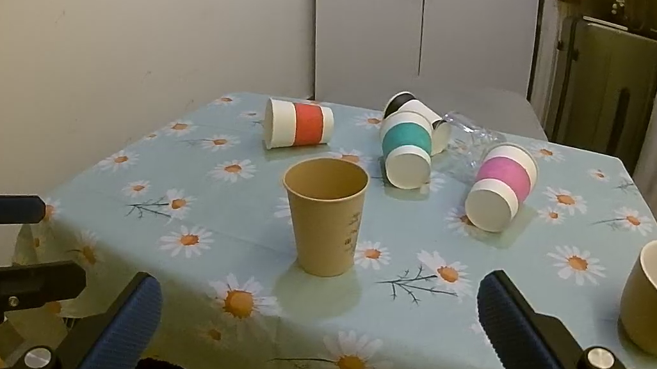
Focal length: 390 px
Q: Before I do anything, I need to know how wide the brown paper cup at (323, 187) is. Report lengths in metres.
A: About 0.056 m.
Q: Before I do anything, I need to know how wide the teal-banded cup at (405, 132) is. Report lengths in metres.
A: About 0.060 m.
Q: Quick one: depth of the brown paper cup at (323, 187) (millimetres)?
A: About 347 mm.
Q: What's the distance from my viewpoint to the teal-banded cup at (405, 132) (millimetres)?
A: About 475 mm.
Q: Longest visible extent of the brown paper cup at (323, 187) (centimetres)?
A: About 10.2 cm.
